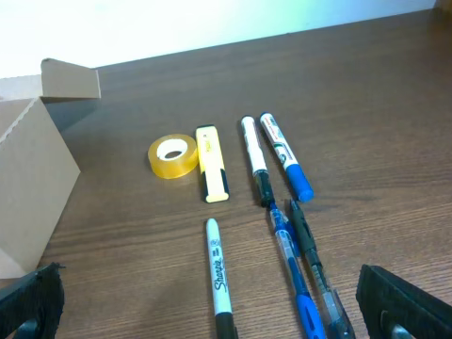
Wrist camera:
**Question:** If the dark pen at (338, 325) were nudged slightly to the left from the camera's view, would the dark pen at (338, 325) and the tape roll end up closer together or further apart?
**Answer:** Closer together

**Question:** For a person standing opposite the camera and facing it, which side of the dark pen at (338, 325) is the tape roll on from their point of view, right or left?
**Answer:** Right

**Question:** Loading items starting from the right side of the image, is the Sharpie pen at (222, 307) loaded before or after the blue pen at (306, 306)?
**Answer:** After

**Question:** If a cord tied at the lens exactly reached the tape roll, would it be too short for the dark pen at (338, 325)?
**Answer:** No

**Question:** Sorting items by how far they are from the camera, farthest first, does the tape roll come after the Sharpie pen at (222, 307)?
**Answer:** No

**Question:** A graduated filter darkens the photo progressively toward its bottom edge. Which of the tape roll or the Sharpie pen at (222, 307) gets darkened more?
**Answer:** The Sharpie pen

